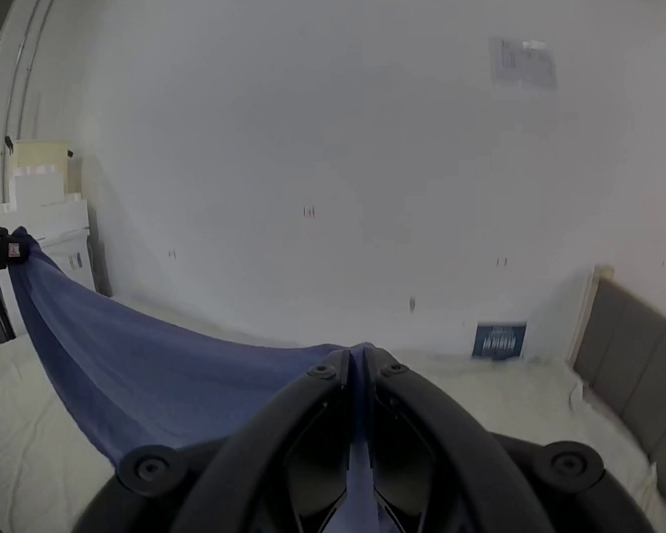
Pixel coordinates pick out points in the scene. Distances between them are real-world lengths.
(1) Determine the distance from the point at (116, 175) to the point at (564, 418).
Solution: It comes to 1.910 metres.
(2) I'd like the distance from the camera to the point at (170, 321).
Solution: 1.067 metres.
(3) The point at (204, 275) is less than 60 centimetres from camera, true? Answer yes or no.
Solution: No
